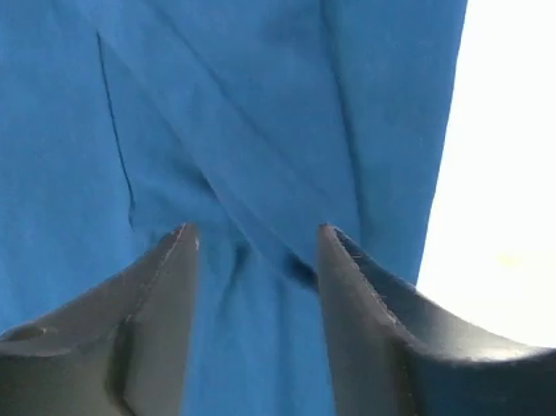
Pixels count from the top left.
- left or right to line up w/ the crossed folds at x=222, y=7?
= left
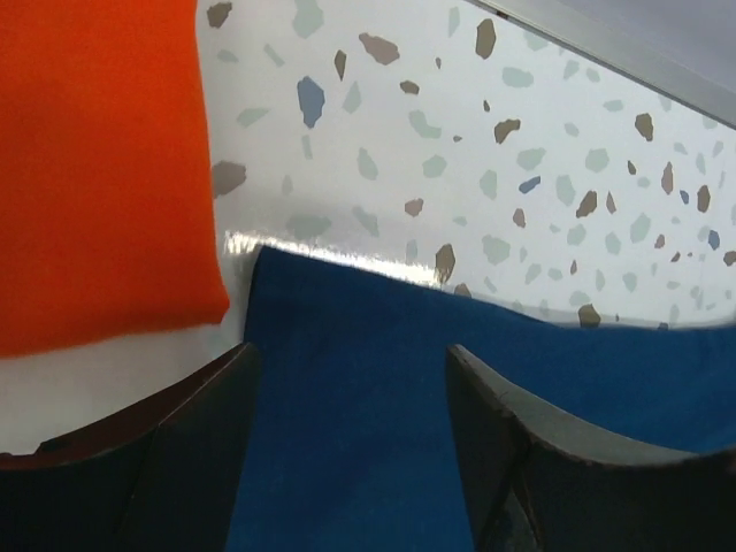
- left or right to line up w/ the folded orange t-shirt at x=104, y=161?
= left
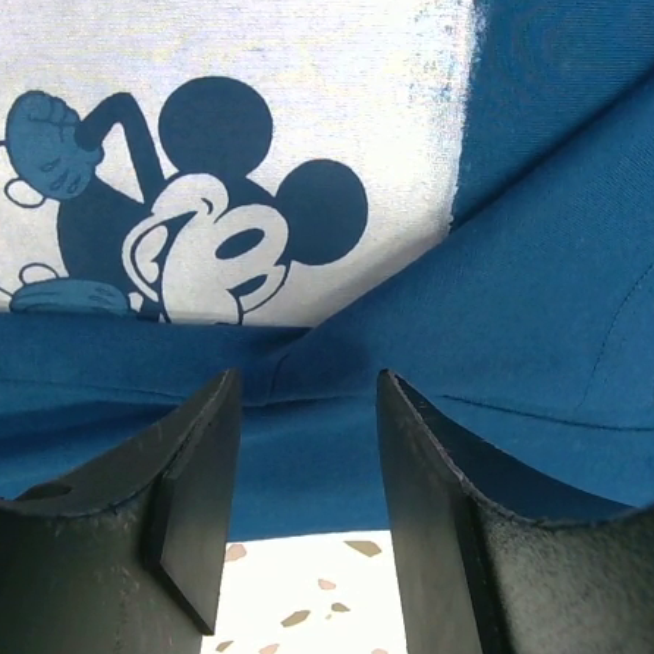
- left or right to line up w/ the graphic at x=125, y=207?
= left
